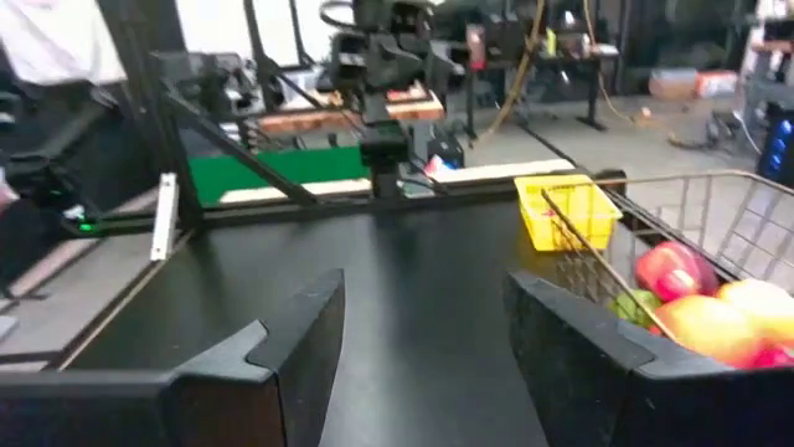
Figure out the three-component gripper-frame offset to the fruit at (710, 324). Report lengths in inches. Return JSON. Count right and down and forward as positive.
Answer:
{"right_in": 9.1, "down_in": 4.9, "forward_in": 6.4}
